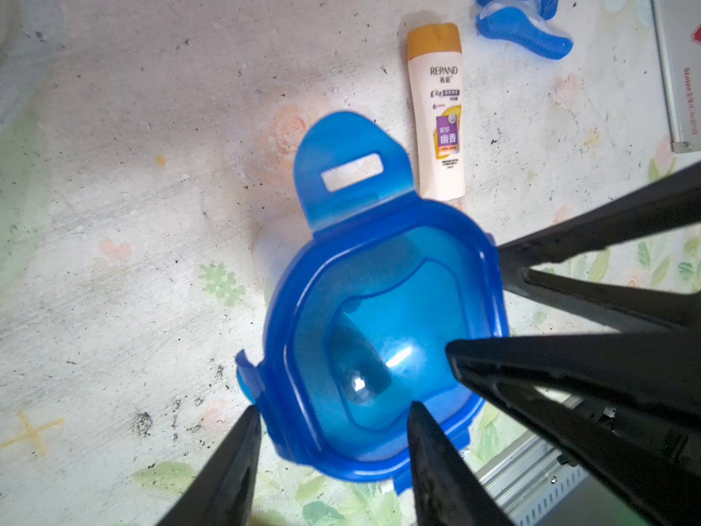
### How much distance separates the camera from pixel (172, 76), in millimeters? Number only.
173

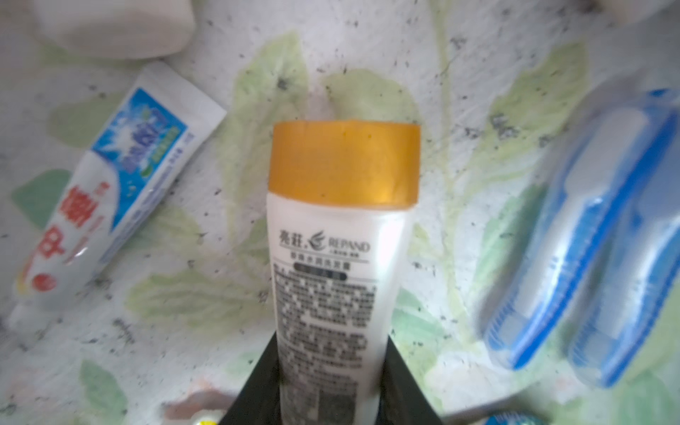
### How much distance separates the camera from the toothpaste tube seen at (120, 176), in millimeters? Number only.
81

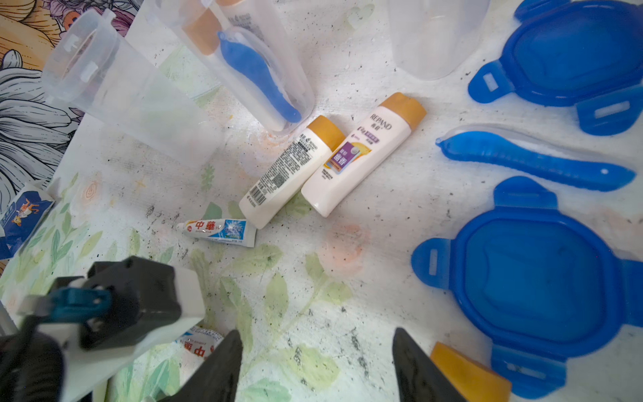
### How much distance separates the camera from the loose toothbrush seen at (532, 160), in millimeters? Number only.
156

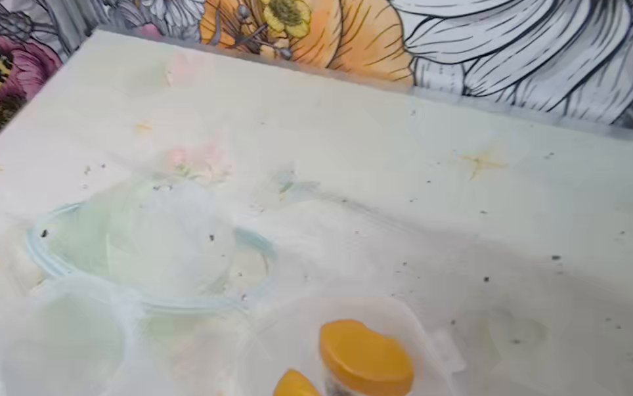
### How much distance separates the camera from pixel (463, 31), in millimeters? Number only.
453

